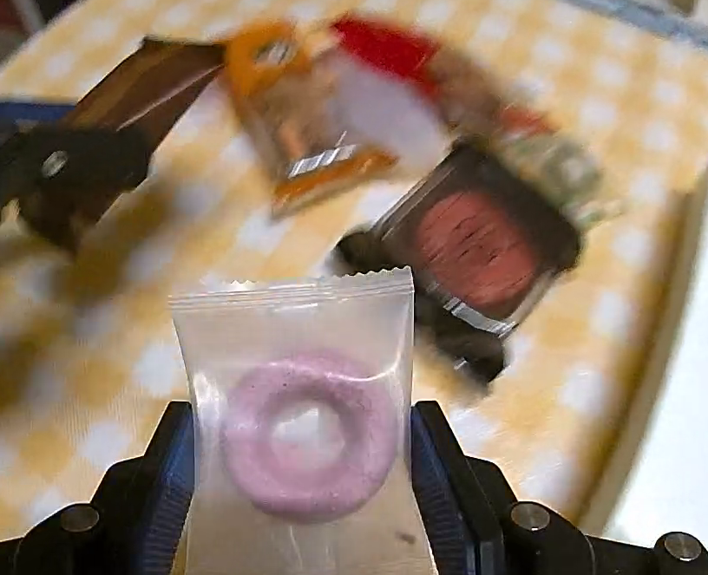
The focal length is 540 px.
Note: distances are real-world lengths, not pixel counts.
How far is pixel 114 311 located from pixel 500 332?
0.16 m

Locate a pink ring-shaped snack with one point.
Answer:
(303, 446)

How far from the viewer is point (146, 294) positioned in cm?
21.7

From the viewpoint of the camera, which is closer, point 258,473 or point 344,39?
point 258,473

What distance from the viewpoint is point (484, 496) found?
82 millimetres

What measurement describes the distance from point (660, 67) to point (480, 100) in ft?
0.49

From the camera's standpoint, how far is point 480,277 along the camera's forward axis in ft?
0.63

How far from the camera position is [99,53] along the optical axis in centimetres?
29.9

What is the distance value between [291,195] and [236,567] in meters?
0.16

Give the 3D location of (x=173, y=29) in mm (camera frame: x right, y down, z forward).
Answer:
(-117, -171, 309)

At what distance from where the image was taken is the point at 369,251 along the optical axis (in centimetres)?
20.4

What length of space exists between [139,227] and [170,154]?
4.5cm

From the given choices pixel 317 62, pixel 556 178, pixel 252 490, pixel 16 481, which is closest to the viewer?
pixel 252 490

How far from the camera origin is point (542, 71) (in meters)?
0.28

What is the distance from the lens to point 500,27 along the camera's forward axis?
298mm

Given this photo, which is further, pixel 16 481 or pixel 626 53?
pixel 626 53

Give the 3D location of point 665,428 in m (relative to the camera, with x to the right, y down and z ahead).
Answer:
(0.127, 0.057, 0.184)

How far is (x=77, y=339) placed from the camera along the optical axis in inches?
8.15
